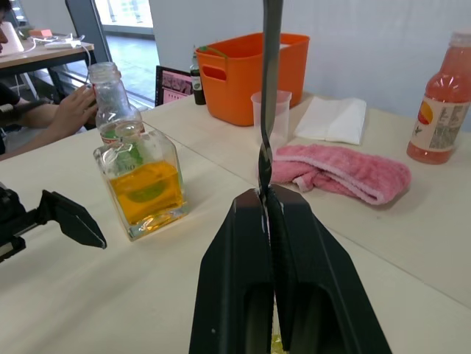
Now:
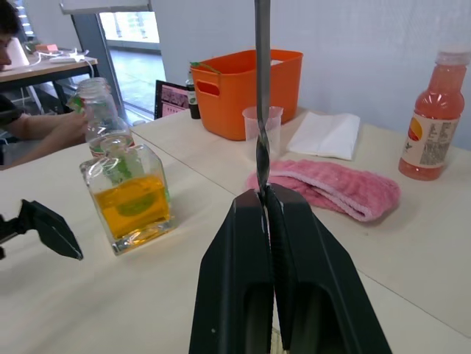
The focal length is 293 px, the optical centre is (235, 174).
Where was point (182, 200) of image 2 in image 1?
[193, 186]
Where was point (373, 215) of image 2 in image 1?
[385, 199]
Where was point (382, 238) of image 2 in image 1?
[394, 221]
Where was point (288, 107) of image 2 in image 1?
[295, 91]
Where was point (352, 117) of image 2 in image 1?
[358, 102]
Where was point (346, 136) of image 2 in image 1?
[354, 121]
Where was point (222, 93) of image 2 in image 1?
[229, 77]
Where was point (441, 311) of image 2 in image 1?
[455, 291]
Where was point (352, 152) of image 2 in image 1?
[360, 136]
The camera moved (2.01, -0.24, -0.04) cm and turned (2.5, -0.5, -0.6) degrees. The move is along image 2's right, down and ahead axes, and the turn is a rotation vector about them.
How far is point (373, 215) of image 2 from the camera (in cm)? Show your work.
Match in image 1: (385, 199)
Lens distortion: small
With the camera's turn undone = (385, 199) rotated by (-2.5, 0.5, 0.6) degrees = (389, 214)
Shift in x = 389 - 373 = 16 px
Pixels from centre = 389 - 235 = 154 px
Depth = (focal length · move right - pixels from centre · move ahead) / shift = (293 · 2.01 - 154 · (-0.04)) / 16 = (588.93 - (-6.16)) / 16 = 595.09 / 16 = 37.2 cm
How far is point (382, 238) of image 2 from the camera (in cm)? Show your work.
Match in image 1: (394, 221)
Lens distortion: small
With the camera's turn undone = (394, 221) rotated by (-2.5, 0.5, 0.6) degrees = (398, 236)
Shift in x = 398 - 382 = 16 px
Pixels from centre = 398 - 235 = 163 px
Depth = (focal length · move right - pixels from centre · move ahead) / shift = (293 · 2.01 - 163 · (-0.04)) / 16 = (588.93 - (-6.52)) / 16 = 595.45 / 16 = 37.2 cm
